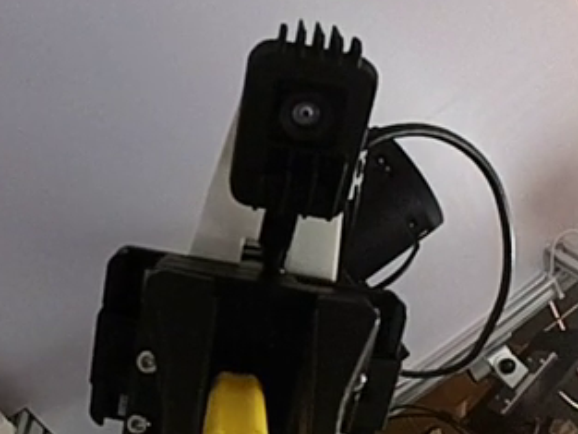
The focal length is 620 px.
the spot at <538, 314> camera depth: 84.6 centimetres.
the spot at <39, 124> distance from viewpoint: 66.8 centimetres.
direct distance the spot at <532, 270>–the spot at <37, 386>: 69.5 centimetres.
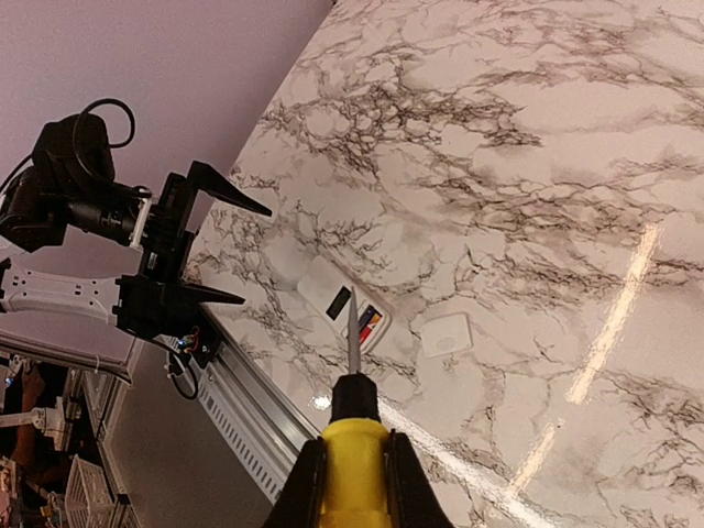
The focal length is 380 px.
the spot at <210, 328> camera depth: 57.9 centimetres.
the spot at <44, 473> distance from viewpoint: 209.6 centimetres.
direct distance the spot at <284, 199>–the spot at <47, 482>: 339.7 centimetres.
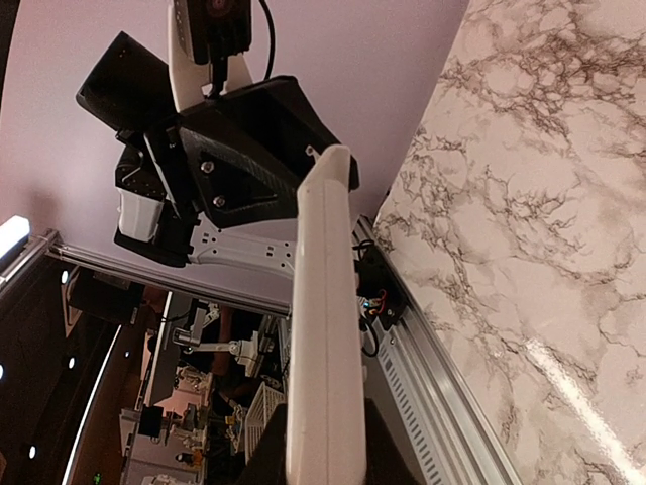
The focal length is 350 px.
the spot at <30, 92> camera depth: 54.6 centimetres.
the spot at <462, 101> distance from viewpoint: 51.0 centimetres.
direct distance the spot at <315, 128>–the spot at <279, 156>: 4.3 centimetres.
